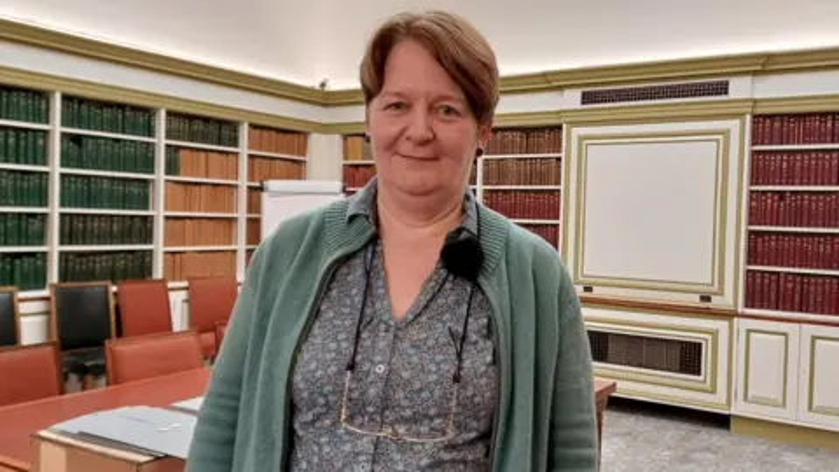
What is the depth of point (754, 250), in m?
5.416
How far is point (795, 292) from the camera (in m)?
5.250
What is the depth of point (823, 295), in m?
5.156
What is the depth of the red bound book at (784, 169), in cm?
526.2
